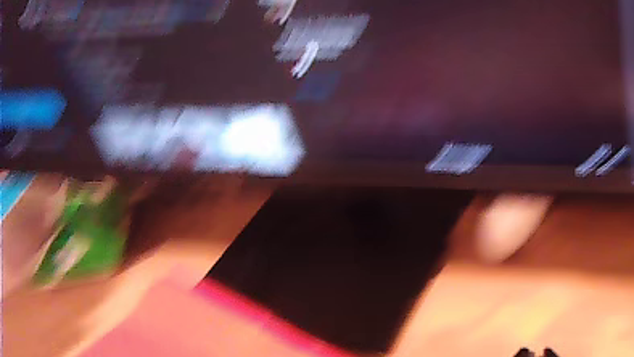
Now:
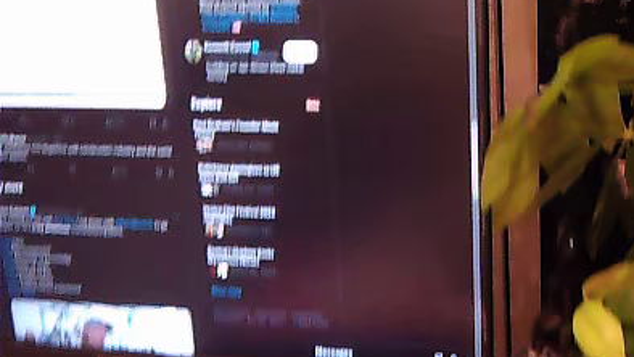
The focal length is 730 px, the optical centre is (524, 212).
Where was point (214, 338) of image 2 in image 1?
[317, 143]
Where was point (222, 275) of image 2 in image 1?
[303, 68]
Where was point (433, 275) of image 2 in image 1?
[571, 45]
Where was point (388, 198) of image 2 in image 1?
out of view
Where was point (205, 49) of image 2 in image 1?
out of view
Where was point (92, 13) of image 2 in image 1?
out of view
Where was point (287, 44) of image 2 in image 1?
out of view
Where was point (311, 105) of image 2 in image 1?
out of view
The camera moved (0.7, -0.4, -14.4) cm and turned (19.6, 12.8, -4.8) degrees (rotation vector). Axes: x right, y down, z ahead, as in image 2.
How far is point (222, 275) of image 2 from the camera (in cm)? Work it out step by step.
In image 1: (303, 68)
Lens distortion: small
Without the rotation = (303, 68) rotated by (-19.6, -12.8, 4.8) degrees = (116, 292)
Parallax in x = 116 - 222 = -106 px
Pixels from centre = 116 - 524 = -408 px
Depth = (focal length × move right - pixels from centre × move ahead) / parallax = (730 × 0.7 - (-408) × (-14.4)) / (-106) = (511 - 5875.2) / (-106) = -5364.2 / (-106) = 50.6 cm
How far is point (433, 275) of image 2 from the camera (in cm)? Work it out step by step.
In image 1: (571, 45)
Lens distortion: small
Without the rotation = (571, 45) rotated by (-19.6, -12.8, 4.8) degrees = (409, 296)
Parallax in x = 409 - 433 = -24 px
Pixels from centre = 409 - 524 = -115 px
Depth = (focal length × move right - pixels from centre × move ahead) / parallax = (730 × 0.7 - (-115) × (-14.4)) / (-24) = (511 - 1656) / (-24) = -1145 / (-24) = 47.7 cm
